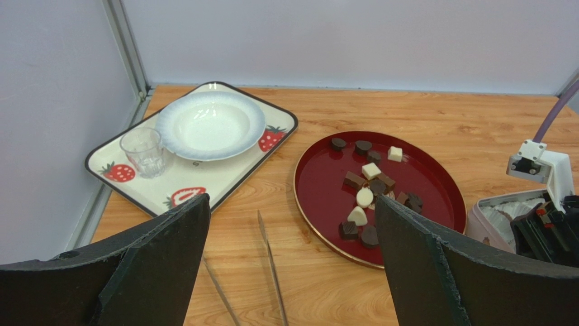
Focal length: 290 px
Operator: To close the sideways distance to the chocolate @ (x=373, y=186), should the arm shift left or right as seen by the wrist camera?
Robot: Right.
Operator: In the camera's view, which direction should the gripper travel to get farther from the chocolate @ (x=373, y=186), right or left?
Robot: Left.
